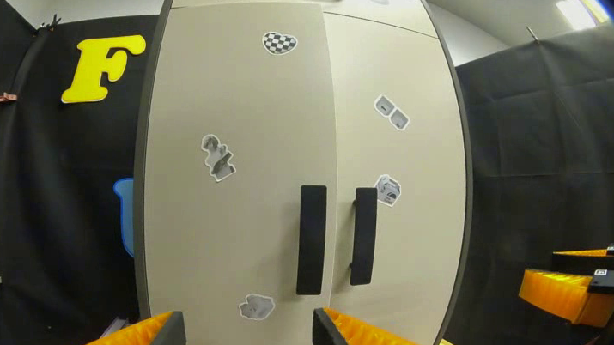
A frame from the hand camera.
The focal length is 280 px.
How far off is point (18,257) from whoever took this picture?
0.48 m from the camera.
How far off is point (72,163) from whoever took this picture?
0.64 m from the camera.
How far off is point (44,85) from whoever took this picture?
0.59 m from the camera.
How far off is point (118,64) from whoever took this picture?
0.74 m from the camera.
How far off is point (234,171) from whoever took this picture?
0.31 m from the camera.
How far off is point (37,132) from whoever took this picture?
0.58 m from the camera.
